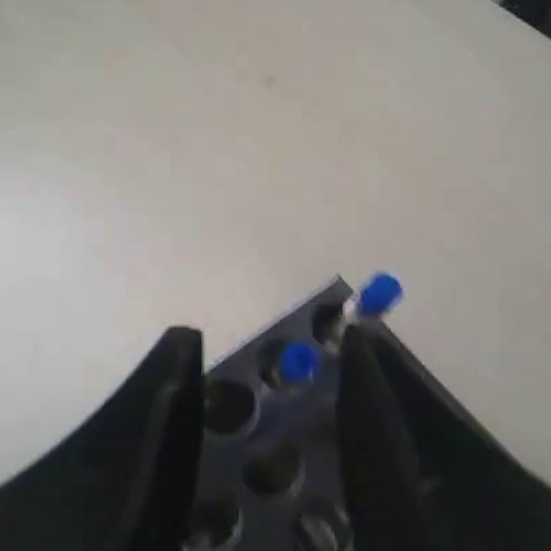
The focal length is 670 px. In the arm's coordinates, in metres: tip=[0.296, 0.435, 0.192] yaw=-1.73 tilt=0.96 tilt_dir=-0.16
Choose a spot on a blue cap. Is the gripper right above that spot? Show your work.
Blue cap: at (378, 296)
Spot straight below the gripper: (264, 508)
Offset right in the picture ≈ 0.039 m
Offset up in the picture ≈ 0.062 m
Picture right, in the arm's axes = (cos(yaw), sin(yaw)) = (cos(-1.73), sin(-1.73)) = (-0.159, -0.987)
Picture up, in the arm's axes = (-sin(yaw), cos(yaw)) = (0.987, -0.159)
Move = offset right × picture right + offset up × picture up = 0.039 × (-0.159, -0.987) + 0.062 × (0.987, -0.159) = (0.055, -0.048) m
Target = tip + move = (0.296, 0.435) + (0.055, -0.048) = (0.351, 0.387) m
Length of the move = √(0.055² + (-0.048)²) = 0.073 m
Lined up (within 0.02 m)? 0.073 ≥ 0.02, so no
